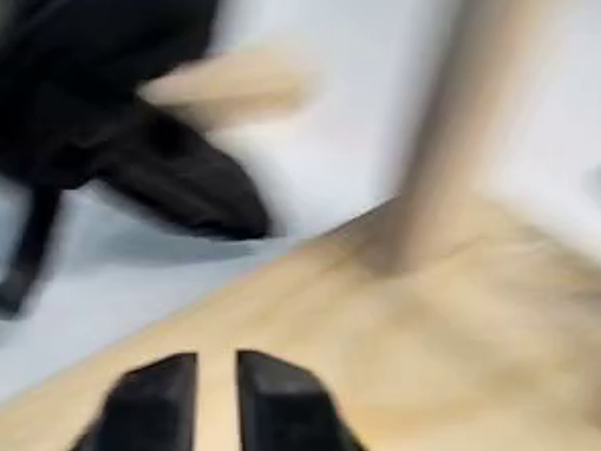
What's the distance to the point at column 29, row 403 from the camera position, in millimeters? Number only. 155
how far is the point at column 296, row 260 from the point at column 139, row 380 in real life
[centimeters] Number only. 14.3
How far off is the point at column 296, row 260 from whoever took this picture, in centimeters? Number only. 21.7
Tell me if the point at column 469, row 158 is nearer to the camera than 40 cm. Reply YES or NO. YES
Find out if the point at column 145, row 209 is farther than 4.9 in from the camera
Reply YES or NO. YES
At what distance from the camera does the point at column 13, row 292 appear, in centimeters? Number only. 18.0
